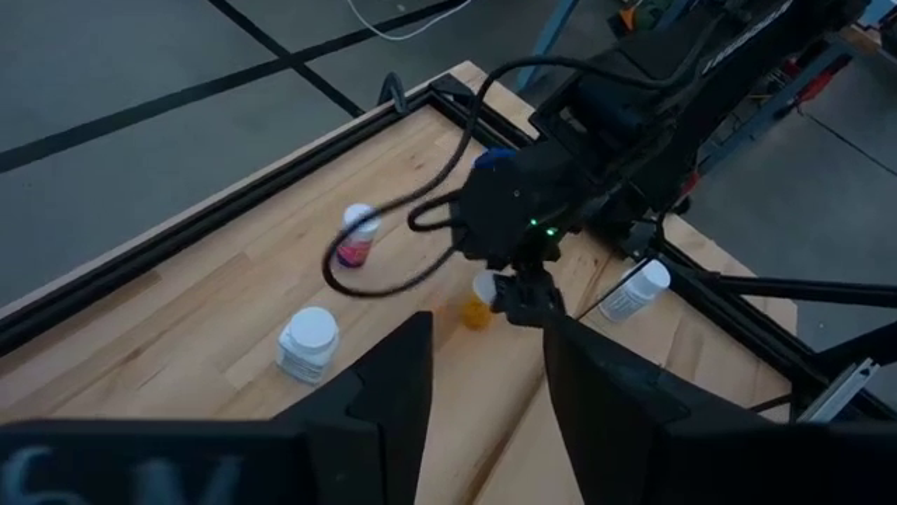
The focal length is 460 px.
Question: Which direction and how far sideways to align the fingertips with the pink bottle at (358,239) in centimeters?
Answer: 11.2 centimeters to the left

Question: Along the gripper's pointing direction, how far is the fingertip plane from the pink bottle at (358,239) in centimeters?
Answer: 37.1 centimeters

